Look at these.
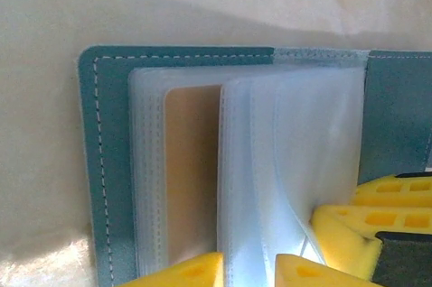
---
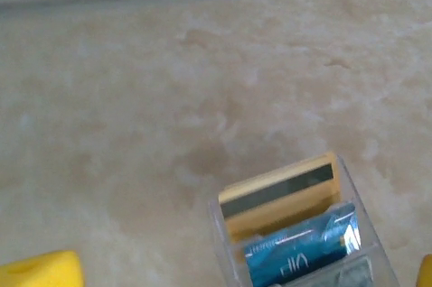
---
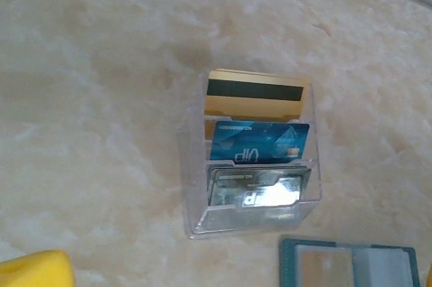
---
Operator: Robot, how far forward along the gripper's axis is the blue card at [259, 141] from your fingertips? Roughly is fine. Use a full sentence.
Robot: The forward offset of the blue card at [259, 141] from the gripper's fingertips along the approach axis is 0.19 m.
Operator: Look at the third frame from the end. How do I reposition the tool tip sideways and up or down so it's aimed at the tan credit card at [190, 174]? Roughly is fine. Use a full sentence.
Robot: In the plane perpendicular to the gripper's axis, the tool must move to align with the tan credit card at [190, 174] by 0.02 m left and 0.02 m up.
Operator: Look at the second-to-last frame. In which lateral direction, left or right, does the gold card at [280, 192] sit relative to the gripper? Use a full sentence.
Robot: With the gripper as reference, the gold card at [280, 192] sits to the right.
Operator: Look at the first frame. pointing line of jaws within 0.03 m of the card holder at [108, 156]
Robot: No.
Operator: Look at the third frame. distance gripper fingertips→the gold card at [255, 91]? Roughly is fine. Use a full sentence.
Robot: From the fingertips, the distance to the gold card at [255, 91] comes to 0.21 m.
